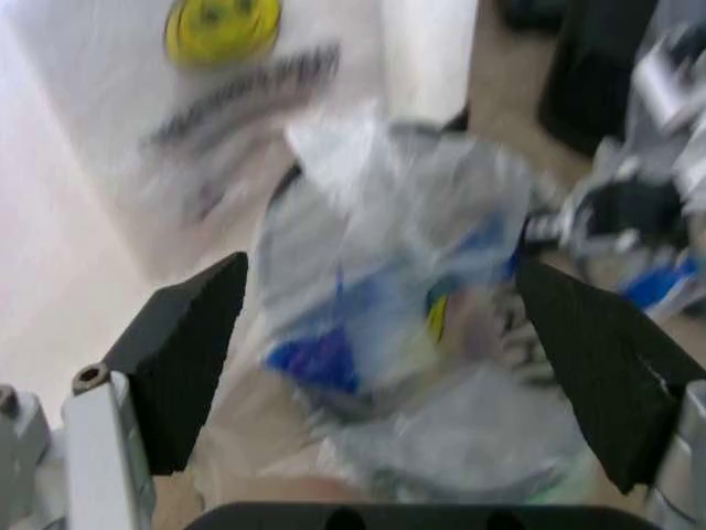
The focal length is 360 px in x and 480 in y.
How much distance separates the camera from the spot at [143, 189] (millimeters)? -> Around 363 mm.
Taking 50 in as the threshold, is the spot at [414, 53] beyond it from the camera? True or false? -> false
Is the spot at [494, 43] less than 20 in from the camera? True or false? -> false
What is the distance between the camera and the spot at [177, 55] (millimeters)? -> 350 mm.
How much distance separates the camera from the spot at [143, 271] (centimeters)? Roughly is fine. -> 39 cm from the camera.
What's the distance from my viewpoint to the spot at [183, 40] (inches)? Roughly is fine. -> About 14 in from the camera.
